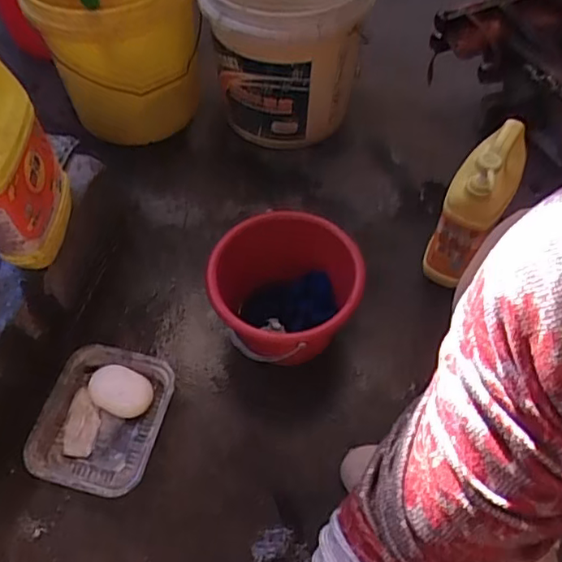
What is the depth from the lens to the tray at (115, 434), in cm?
75.8
